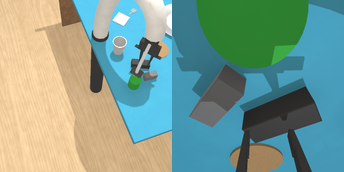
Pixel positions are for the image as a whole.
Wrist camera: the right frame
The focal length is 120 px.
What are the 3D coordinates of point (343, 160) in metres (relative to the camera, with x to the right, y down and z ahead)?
(0.174, 0.153, 0.248)

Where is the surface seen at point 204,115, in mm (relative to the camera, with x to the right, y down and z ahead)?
(-57, 32, 130)

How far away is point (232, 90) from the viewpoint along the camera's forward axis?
0.370 feet

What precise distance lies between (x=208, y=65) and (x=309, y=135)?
0.188 meters

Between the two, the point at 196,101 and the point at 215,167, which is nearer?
the point at 196,101

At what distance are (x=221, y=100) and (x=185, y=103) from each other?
0.078 m

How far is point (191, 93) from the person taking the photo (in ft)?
0.515

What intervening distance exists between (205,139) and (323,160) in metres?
0.236

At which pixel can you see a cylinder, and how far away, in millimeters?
(253, 26), 64 millimeters

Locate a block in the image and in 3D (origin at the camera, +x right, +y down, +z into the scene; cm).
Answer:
(281, 115), at (2.6, 3.3, 13.4)

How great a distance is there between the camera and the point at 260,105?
0.541ft

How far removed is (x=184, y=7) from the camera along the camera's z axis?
107 millimetres

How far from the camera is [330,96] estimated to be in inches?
6.27

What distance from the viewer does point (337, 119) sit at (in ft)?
0.599

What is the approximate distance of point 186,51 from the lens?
12.8 centimetres

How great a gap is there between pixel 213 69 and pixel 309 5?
11.2cm

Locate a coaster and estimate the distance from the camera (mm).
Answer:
[259, 158], 234 mm

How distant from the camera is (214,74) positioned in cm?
14.2

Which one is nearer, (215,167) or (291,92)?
(291,92)
